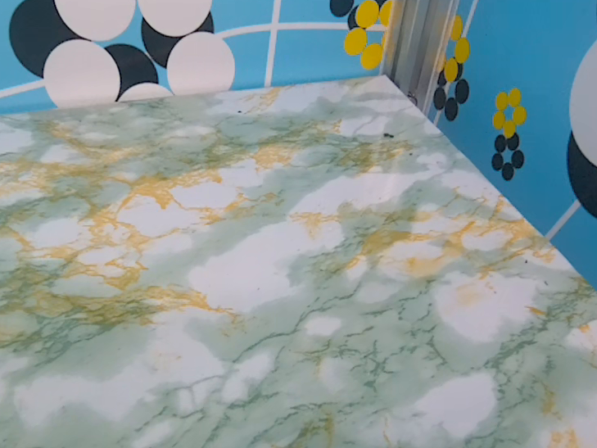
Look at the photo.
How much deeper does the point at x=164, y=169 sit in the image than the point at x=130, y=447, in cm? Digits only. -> 15.0
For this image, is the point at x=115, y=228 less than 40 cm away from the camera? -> yes
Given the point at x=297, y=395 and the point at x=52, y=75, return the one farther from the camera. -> point at x=52, y=75
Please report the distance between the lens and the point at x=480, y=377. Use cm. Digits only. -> 25.2
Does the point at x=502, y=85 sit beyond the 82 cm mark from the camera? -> no
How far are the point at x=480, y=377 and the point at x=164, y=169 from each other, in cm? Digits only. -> 21.5
